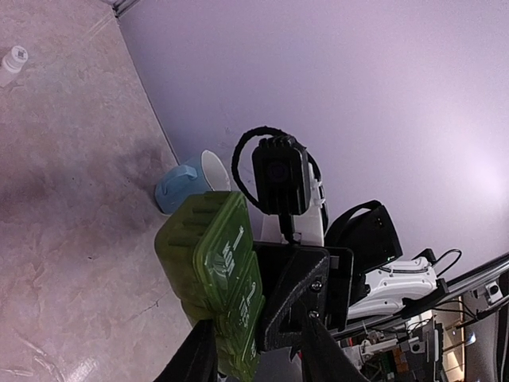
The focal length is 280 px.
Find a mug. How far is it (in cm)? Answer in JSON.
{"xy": [202, 174], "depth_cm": 40.2}
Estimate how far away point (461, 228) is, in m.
0.544
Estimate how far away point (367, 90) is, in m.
0.522
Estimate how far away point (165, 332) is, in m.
0.347
